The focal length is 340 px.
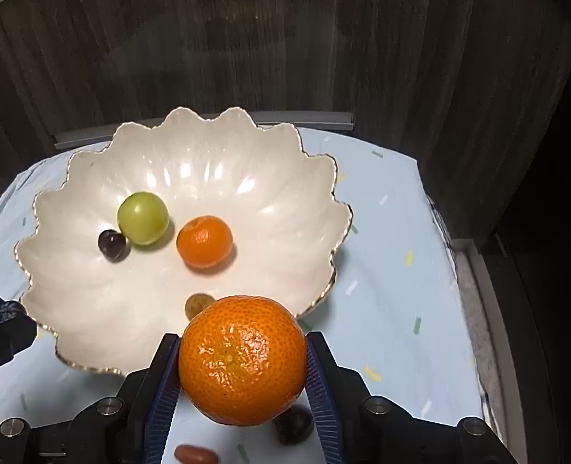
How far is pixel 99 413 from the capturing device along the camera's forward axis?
0.06 metres

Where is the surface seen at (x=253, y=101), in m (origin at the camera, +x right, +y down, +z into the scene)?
(-0.050, -0.221, 0.545)

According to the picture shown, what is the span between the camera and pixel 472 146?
0.61 metres

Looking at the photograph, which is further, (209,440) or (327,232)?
(327,232)

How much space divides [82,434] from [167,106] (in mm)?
578

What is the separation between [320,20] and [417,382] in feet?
1.56

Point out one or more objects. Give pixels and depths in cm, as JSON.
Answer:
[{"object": "small mandarin", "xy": [204, 242], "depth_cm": 26.8}, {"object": "large mandarin", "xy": [243, 358], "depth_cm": 9.2}, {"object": "dark cherry", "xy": [293, 425], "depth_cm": 19.7}, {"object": "cloth", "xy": [397, 314], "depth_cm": 26.8}, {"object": "white scalloped bowl", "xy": [281, 182], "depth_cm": 33.0}, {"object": "green fruit", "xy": [142, 220], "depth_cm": 27.9}]

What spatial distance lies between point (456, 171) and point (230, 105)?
48.4 centimetres

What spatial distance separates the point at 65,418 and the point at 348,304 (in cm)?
25.5

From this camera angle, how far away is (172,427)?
20.8 centimetres

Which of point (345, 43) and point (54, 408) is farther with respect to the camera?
point (345, 43)

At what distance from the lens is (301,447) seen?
0.20 meters

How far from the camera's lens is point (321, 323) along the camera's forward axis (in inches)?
10.46

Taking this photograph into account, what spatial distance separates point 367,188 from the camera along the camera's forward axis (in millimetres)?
361

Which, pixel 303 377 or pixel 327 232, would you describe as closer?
pixel 303 377

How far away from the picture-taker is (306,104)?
1.813 feet

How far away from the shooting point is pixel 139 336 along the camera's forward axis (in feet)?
0.81

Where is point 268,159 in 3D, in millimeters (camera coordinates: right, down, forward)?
(-16, -73, 336)
